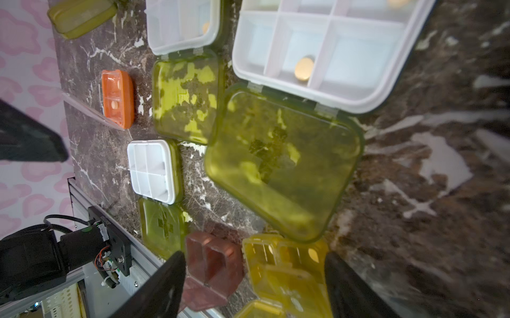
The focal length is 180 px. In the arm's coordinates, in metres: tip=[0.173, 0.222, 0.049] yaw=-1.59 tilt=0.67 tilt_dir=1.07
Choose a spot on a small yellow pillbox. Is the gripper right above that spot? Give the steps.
Small yellow pillbox: pixel (287, 269)
Spot straight below the gripper: (279, 234)
Gap right in the image: about 0.010 m
Gap up in the image: about -0.015 m
Image right, in the arm's axes = (cos(yaw), sin(yaw)) = (cos(-1.59), sin(-1.59)) = (-0.019, -1.000)
Image up, in the arm's axes = (-sin(yaw), cos(yaw)) = (1.000, -0.019)
Move = gap right * image right + gap up * image up = 0.010 * (-0.019, -1.000) + (-0.015) * (1.000, -0.019) = (-0.015, -0.010) m
Target = tip + move = (0.173, 0.222) + (-0.015, -0.010) = (0.158, 0.212) m
Length of the move = sqrt((-0.015)^2 + (-0.010)^2) = 0.018 m
Lined up (within 0.02 m)? 0.018 < 0.02, so yes
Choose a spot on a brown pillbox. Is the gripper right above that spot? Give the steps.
Brown pillbox: pixel (215, 264)
Spot straight below the gripper: (279, 234)
Gap right in the image: about -0.064 m
Gap up in the image: about -0.051 m
Image right, in the arm's axes = (cos(yaw), sin(yaw)) = (cos(-1.59), sin(-1.59)) = (-0.019, -1.000)
Image up, in the arm's axes = (-sin(yaw), cos(yaw)) = (1.000, -0.019)
Move = gap right * image right + gap up * image up = -0.064 * (-0.019, -1.000) + (-0.051) * (1.000, -0.019) = (-0.050, 0.065) m
Target = tip + move = (0.173, 0.222) + (-0.050, 0.065) = (0.123, 0.287) m
Length of the move = sqrt((-0.050)^2 + 0.065^2) = 0.082 m
Lined up (within 0.02 m)? 0.082 >= 0.02, so no
